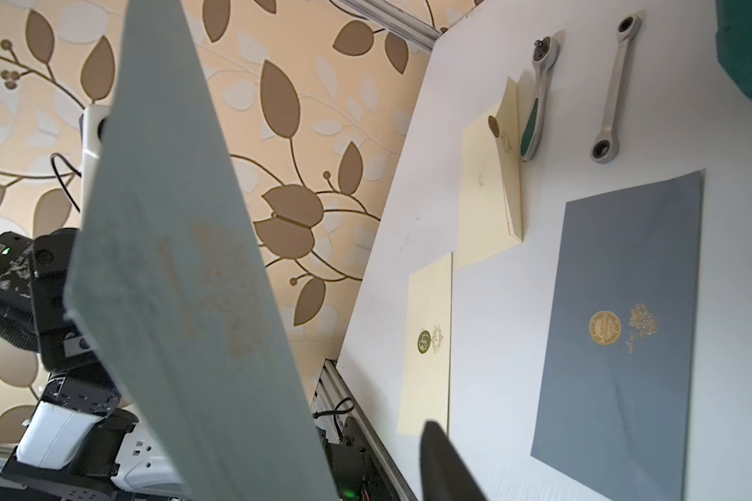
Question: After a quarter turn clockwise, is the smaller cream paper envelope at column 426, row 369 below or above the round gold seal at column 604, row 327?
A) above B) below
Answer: A) above

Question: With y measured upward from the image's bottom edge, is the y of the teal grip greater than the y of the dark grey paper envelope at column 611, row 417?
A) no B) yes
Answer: B) yes

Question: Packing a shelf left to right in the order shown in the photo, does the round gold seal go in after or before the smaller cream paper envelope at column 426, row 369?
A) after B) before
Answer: A) after

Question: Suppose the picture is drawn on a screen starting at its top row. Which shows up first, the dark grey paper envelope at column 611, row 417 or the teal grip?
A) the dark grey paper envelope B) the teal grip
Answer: B) the teal grip

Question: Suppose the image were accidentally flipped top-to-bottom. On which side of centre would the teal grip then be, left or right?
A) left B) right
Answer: B) right

